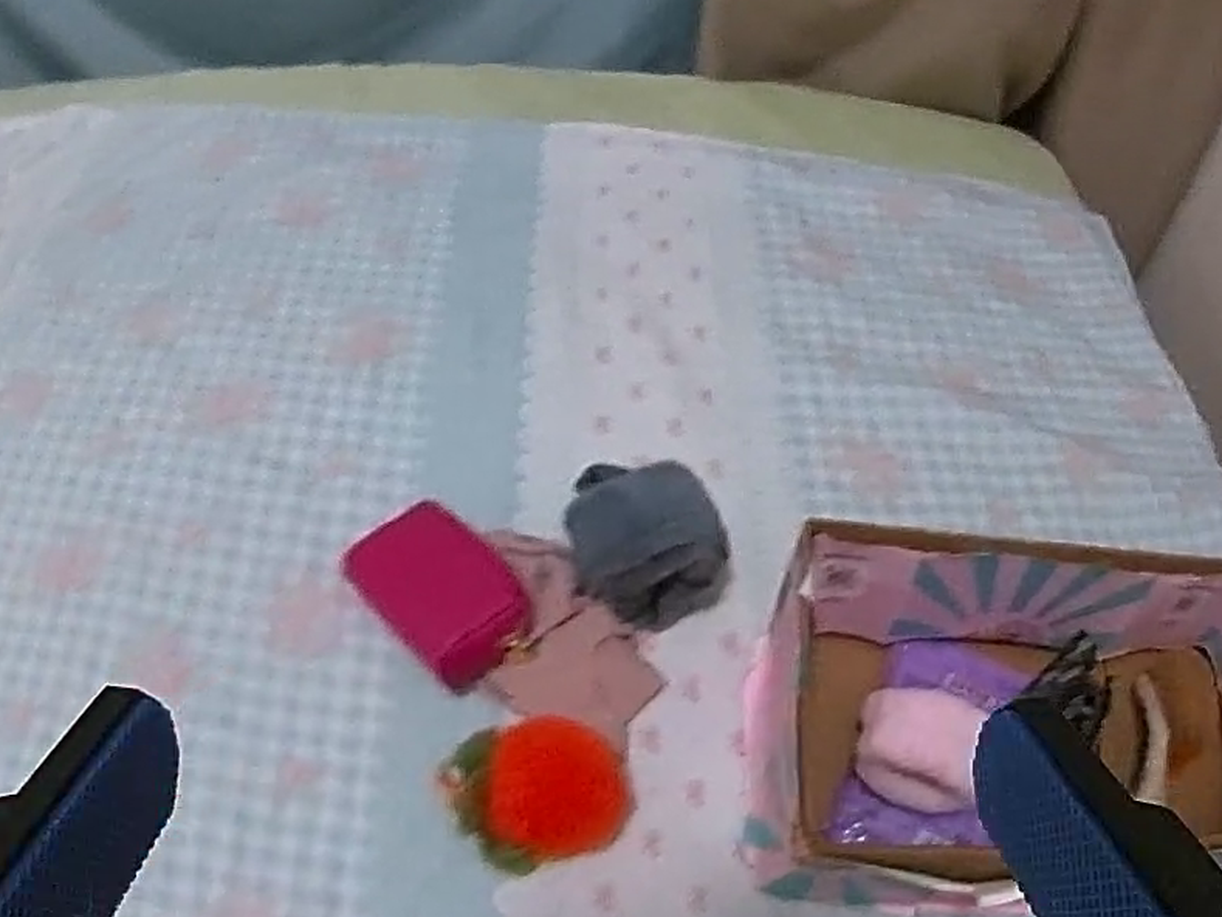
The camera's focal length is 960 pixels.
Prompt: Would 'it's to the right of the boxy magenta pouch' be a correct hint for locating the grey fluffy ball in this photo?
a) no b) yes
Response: b

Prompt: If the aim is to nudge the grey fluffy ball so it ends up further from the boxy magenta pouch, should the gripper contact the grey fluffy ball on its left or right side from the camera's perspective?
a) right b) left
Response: b

